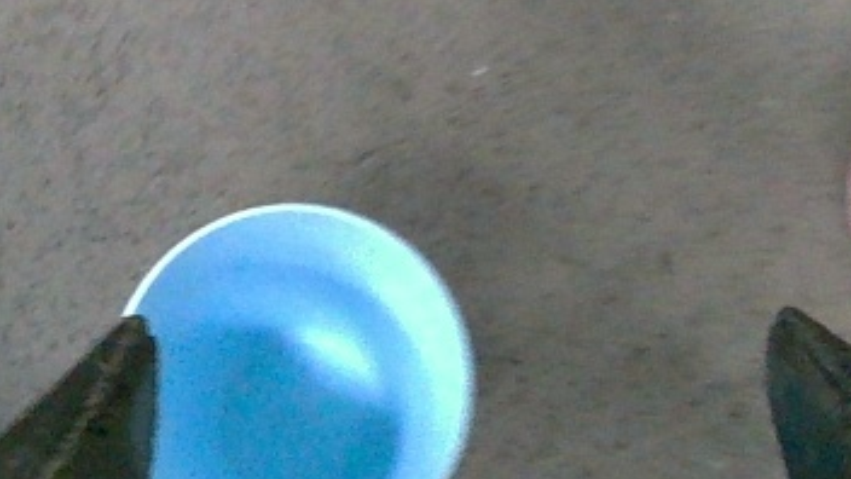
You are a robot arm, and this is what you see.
fingertips to the top blue cup at pixel 303,388 along approach axis = 135 mm
in-plane offset from the gripper's centerline to the top blue cup at pixel 303,388 = 32 mm left, then 144 mm down
